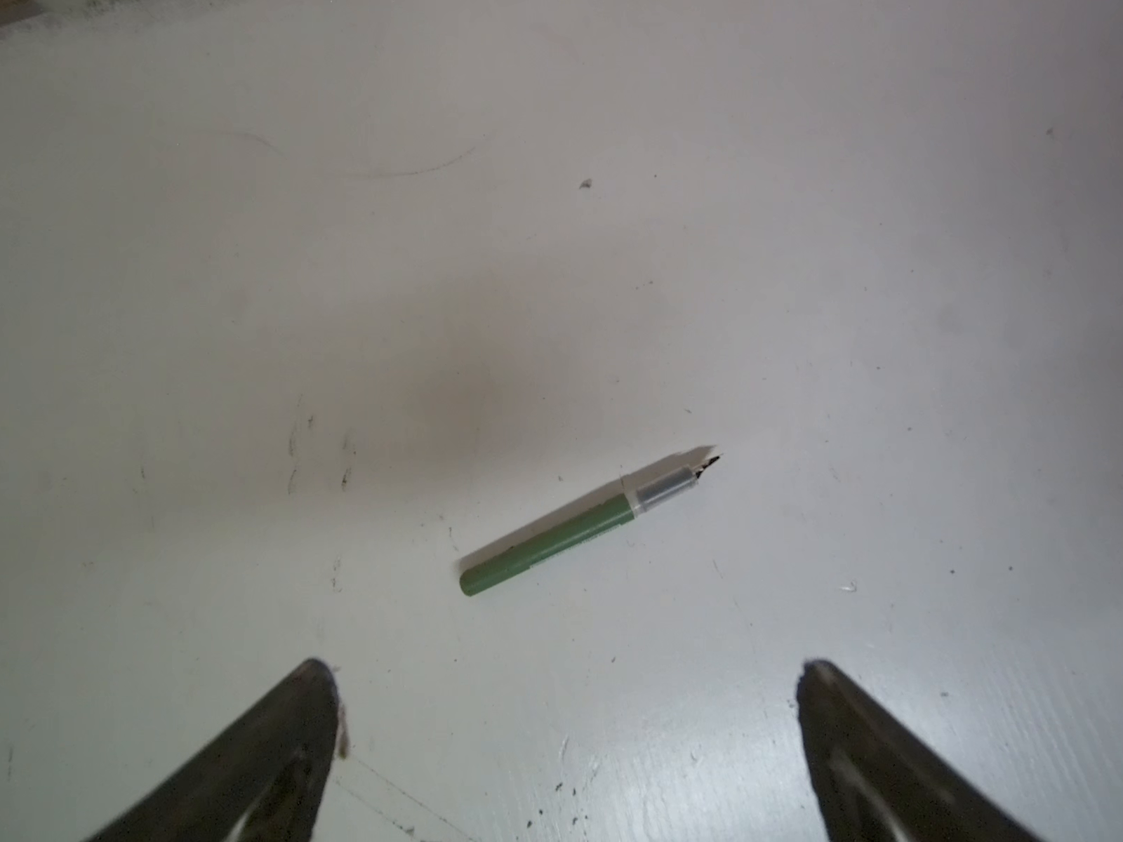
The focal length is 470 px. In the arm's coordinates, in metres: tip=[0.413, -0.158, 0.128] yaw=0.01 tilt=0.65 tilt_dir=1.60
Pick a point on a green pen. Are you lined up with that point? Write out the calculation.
Green pen: pixel (554, 535)
Going straight down, the gripper lands at: (568, 596)
Gap right in the image ≈ -0.006 m
Gap up in the image ≈ 0.024 m
Image right, in the arm's axes = (cos(yaw), sin(yaw)) = (cos(0.01), sin(0.01)) = (1.000, 0.010)
Image up, in the arm's axes = (-sin(yaw), cos(yaw)) = (-0.010, 1.000)
Move = gap right * image right + gap up * image up = -0.006 * (1.000, 0.010) + 0.024 * (-0.010, 1.000) = (-0.006, 0.024) m
Goal = tip + move = (0.413, -0.158) + (-0.006, 0.024) = (0.407, -0.134) m
Length of the move = sqrt((-0.006)^2 + 0.024^2) = 0.025 m
Lined up (within 0.02 m)? 0.025 >= 0.02, so no
